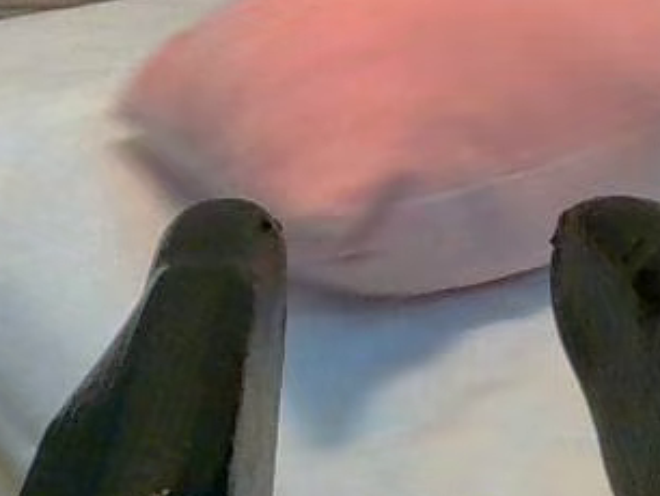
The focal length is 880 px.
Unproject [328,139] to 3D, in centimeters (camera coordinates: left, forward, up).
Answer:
(0.0, 34.8, 4.3)

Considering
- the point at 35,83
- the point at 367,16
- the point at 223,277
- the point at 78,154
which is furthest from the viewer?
the point at 35,83

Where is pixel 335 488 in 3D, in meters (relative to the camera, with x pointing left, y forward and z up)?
(-0.003, 0.346, -0.091)

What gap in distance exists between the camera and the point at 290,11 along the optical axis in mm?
417

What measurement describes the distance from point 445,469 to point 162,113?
0.783 ft

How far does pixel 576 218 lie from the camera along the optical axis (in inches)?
3.91

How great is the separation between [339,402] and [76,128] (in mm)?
337

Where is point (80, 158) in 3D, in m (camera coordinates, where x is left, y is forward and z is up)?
(0.163, 0.583, 0.060)

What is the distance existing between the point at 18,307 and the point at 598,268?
448 mm

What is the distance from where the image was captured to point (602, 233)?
0.090 meters

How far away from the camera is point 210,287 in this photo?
0.250ft

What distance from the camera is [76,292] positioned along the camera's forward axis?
0.481 m

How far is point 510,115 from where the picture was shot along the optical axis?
0.375 metres

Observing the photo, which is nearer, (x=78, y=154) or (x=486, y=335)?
(x=486, y=335)

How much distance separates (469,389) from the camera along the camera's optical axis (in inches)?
14.79

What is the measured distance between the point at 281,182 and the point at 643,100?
179 mm

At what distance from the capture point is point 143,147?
57.9cm

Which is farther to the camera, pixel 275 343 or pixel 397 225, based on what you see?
pixel 397 225

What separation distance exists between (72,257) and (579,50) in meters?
0.296

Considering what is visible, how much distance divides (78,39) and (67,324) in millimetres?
403

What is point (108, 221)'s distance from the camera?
523 mm

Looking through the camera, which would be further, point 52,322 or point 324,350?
point 52,322

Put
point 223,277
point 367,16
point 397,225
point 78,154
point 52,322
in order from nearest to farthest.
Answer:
point 223,277
point 397,225
point 367,16
point 52,322
point 78,154
